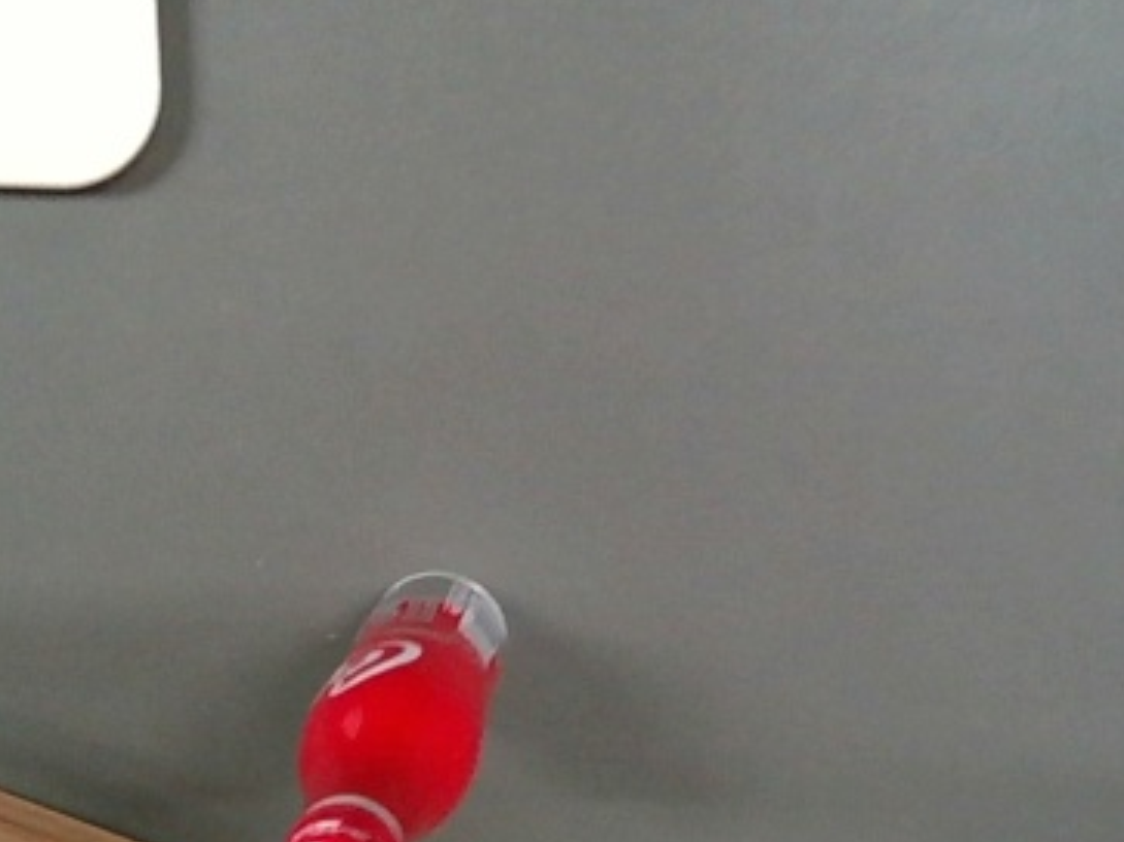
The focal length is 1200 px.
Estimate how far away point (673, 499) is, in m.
0.449
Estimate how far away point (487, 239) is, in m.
0.425
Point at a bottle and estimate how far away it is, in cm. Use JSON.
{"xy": [391, 735], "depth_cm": 33.1}
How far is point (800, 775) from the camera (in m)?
0.477
